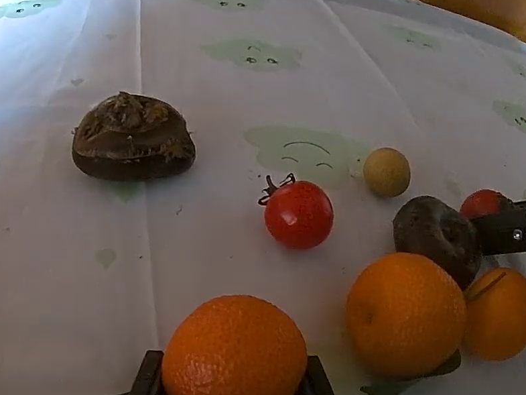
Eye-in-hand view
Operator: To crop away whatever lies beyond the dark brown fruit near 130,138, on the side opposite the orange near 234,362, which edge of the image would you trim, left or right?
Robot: left
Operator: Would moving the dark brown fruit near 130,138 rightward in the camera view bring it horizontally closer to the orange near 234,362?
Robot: yes
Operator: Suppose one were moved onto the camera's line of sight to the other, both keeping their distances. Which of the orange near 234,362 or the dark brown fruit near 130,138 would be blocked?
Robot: the dark brown fruit
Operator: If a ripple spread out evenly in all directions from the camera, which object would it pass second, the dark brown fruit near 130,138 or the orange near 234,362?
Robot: the dark brown fruit
